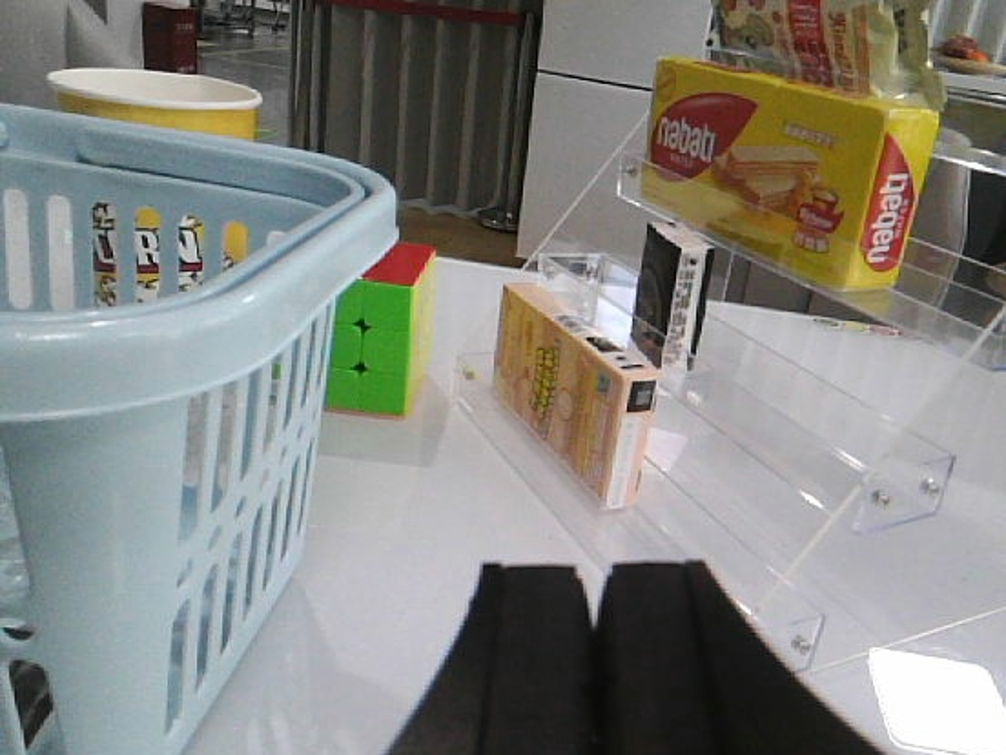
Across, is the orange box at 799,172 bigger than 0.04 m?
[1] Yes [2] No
1
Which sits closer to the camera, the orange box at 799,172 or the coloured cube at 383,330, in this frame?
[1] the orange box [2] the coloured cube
1
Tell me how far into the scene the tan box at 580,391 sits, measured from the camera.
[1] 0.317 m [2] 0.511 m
2
